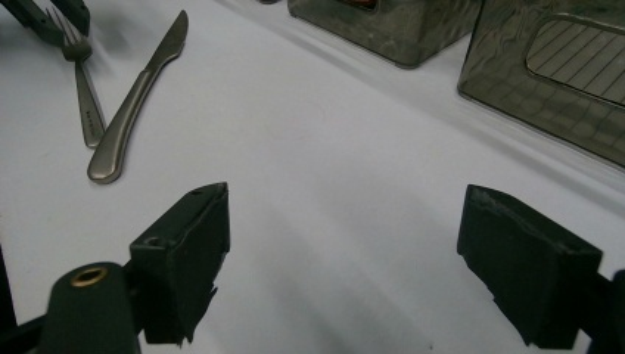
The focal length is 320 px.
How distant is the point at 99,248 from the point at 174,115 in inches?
3.98

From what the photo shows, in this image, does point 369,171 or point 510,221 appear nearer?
point 510,221

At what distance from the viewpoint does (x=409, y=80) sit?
22.1 cm

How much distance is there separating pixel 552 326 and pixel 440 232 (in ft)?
0.26

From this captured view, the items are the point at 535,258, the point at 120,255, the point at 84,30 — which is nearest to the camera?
the point at 535,258

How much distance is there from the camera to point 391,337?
0.12 meters

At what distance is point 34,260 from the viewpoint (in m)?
0.16

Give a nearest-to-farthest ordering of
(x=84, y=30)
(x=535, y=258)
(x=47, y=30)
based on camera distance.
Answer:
(x=535, y=258) → (x=47, y=30) → (x=84, y=30)

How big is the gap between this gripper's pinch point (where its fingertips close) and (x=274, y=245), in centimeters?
5.1

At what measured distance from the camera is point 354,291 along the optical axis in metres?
0.13

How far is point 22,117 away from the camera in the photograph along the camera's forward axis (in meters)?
0.24

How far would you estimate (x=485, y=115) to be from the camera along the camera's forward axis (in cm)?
19.1

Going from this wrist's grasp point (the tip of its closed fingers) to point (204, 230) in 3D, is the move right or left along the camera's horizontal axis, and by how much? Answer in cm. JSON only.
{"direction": "left", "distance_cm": 3.4}

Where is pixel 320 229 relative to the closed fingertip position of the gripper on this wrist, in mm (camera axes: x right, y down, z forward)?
(-5, 18, 39)

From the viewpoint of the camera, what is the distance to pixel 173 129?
212 millimetres

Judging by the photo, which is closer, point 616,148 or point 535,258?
point 535,258

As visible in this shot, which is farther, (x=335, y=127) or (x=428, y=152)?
(x=335, y=127)

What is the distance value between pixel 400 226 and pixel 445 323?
4.4cm

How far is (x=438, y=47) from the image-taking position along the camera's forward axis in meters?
0.24

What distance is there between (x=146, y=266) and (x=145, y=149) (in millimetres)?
161

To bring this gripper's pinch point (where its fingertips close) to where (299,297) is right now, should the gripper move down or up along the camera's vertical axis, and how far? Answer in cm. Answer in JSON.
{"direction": "down", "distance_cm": 4.3}

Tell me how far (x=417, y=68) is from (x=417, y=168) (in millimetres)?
98

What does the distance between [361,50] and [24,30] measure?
358 millimetres

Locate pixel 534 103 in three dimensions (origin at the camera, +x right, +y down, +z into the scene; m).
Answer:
(0.123, -0.040, 0.176)

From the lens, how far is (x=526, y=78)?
17.3 cm

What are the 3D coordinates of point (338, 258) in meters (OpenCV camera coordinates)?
(0.012, 0.036, 0.141)

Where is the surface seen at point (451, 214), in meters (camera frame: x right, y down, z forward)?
(0.065, 0.018, 0.150)
